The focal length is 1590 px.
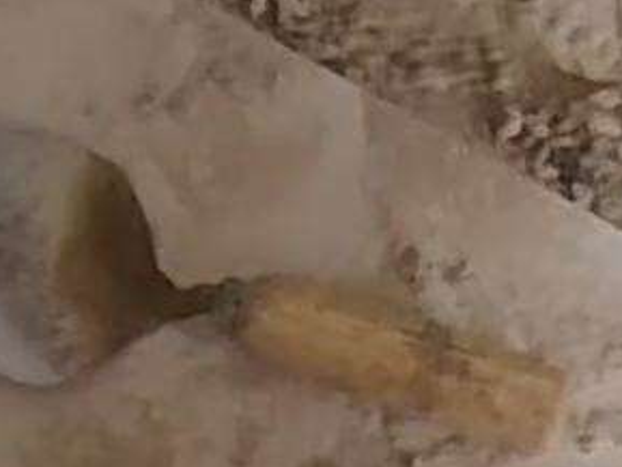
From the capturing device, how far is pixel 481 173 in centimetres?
62.4

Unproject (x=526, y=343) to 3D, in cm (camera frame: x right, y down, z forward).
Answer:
(8.0, 4.1, 60.5)

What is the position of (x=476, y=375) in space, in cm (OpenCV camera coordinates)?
(5.7, 4.9, 55.7)

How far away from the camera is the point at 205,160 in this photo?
24.43 inches

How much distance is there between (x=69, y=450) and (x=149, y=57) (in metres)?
0.157

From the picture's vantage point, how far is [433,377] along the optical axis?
559 millimetres

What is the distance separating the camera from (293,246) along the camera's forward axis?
61.8 centimetres

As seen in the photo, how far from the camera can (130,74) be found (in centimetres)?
62.2

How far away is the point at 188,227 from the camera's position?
61.5 centimetres

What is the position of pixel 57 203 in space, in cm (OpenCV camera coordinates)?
(-9.6, -1.2, 59.7)

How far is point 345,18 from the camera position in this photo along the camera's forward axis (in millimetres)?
668

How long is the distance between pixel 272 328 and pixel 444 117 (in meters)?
0.131

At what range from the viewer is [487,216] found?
62.0 centimetres

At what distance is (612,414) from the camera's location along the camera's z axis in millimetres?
599

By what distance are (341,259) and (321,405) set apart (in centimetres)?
5.9
